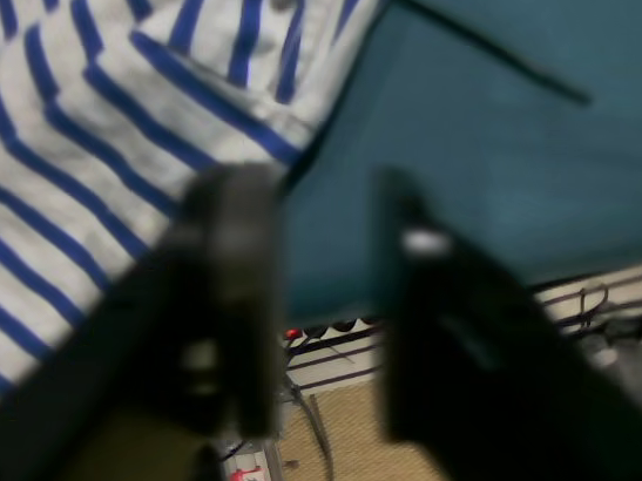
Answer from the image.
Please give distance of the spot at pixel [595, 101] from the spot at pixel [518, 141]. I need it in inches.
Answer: 0.9 in
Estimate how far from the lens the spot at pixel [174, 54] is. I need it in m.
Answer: 0.200 m
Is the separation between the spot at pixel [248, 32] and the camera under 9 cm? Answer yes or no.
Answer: No
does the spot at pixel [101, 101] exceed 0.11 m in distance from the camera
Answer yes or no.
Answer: Yes
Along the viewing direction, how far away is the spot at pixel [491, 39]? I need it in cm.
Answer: 18.6 cm
